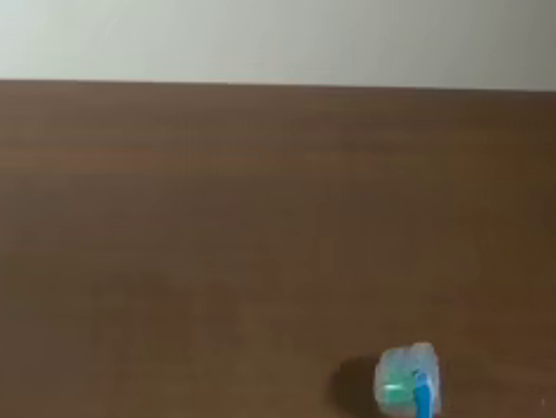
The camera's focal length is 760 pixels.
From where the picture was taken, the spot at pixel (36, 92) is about 58.4cm away.
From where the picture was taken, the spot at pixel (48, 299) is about 37.5cm away.
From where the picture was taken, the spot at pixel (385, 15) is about 61.2cm away.
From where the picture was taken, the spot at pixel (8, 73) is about 60.0cm away.
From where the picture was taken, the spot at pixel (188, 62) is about 61.3cm away.
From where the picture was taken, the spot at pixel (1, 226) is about 42.3cm away.
